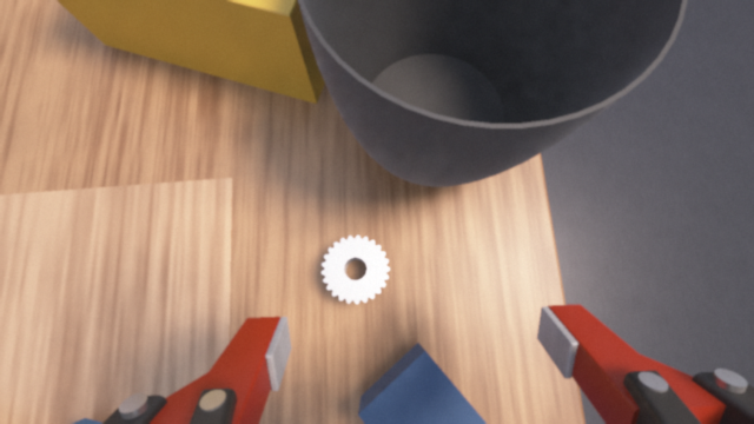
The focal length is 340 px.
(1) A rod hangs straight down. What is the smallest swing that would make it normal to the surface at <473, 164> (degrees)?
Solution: roughly 86 deg
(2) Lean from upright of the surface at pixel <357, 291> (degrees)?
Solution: roughly 90 deg
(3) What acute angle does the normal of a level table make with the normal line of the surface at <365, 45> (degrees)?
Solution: roughly 75 deg
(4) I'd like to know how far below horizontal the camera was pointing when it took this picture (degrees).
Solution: roughly 77 deg
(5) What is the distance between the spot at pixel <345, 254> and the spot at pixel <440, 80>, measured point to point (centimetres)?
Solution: roughly 11 centimeters
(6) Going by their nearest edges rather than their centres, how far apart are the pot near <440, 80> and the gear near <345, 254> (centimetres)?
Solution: roughly 3 centimeters
